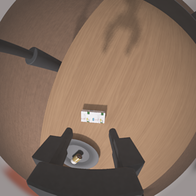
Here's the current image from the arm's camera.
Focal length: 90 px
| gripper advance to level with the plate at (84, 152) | 182 mm |
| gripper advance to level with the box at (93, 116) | 159 mm |
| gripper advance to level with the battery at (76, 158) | 152 mm |
